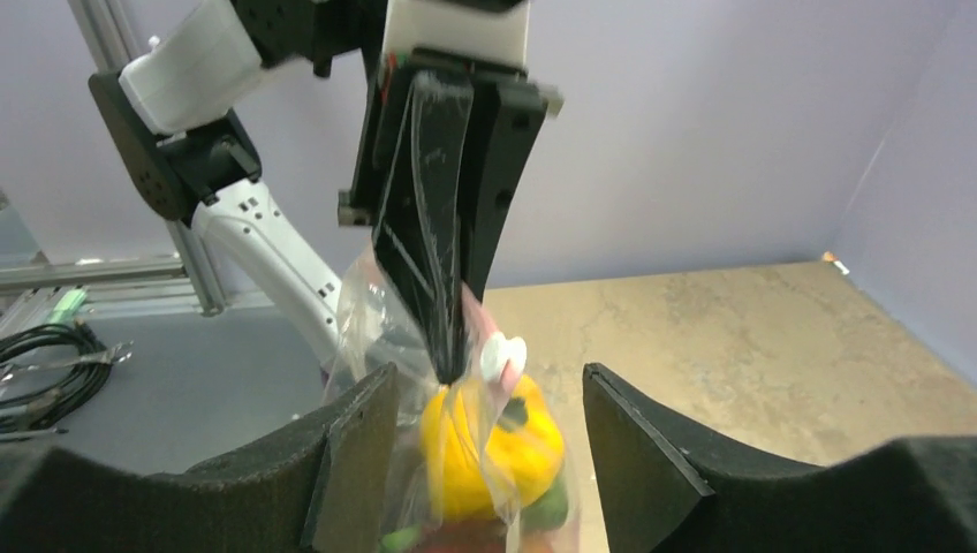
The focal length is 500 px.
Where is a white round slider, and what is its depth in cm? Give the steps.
Location: (504, 350)
Endpoints: (481, 356), (527, 356)
Size in pixels = 527 - 481 = 46 px
Actual size ≈ 1.5 cm
Distance = focal length * actual size / size in pixels = 500 * 1.5 / 46 = 16.3 cm
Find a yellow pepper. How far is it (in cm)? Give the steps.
Location: (523, 448)
Endpoints: (425, 460), (563, 438)
Size in pixels = sqrt((563 - 425)^2 + (460 - 438)^2) = 140 px
Actual size ≈ 7.5 cm
Distance = focal length * actual size / size in pixels = 500 * 7.5 / 140 = 26.8 cm
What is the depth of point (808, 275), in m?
0.83
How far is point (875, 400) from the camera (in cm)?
62.6
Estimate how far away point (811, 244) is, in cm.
88.7
